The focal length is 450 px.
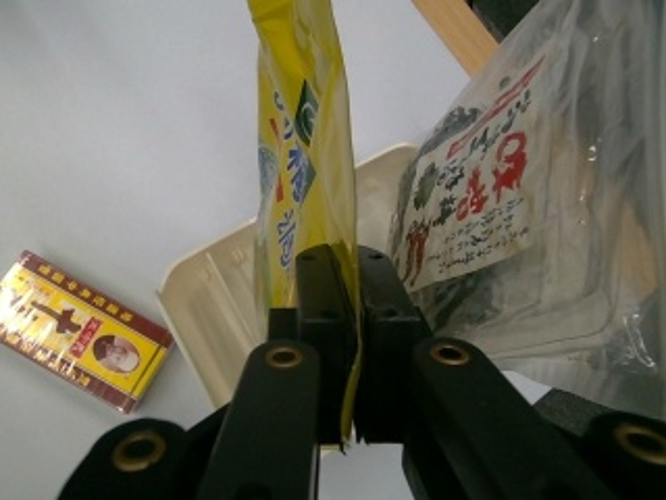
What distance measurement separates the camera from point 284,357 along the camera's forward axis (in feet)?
0.238

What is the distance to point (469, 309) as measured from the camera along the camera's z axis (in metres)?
0.198

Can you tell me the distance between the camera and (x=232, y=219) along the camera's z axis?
35.9 cm

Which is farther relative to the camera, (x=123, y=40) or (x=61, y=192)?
(x=123, y=40)

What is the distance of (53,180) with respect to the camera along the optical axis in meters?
0.334

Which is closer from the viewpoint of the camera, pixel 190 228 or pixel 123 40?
pixel 190 228

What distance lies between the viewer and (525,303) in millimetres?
168

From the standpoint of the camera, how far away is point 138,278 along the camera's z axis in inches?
12.98

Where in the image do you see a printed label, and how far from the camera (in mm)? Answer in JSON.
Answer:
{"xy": [471, 205], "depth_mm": 217}

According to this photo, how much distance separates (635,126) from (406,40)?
0.355 m

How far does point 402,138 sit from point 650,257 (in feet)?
1.014

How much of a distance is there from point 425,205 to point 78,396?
26.5 centimetres

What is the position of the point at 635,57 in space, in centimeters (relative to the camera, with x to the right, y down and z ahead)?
(8.9, -5.7, 14.0)

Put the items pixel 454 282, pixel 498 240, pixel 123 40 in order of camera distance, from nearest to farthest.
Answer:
pixel 498 240, pixel 454 282, pixel 123 40

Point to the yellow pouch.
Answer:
(300, 165)

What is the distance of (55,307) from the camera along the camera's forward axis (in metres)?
0.289

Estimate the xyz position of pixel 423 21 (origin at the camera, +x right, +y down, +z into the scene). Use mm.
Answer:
(90, -229, 460)

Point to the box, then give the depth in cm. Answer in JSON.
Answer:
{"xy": [71, 330], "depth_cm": 28.8}

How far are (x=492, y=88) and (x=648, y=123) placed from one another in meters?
0.132

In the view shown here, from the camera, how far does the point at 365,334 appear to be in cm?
8.4
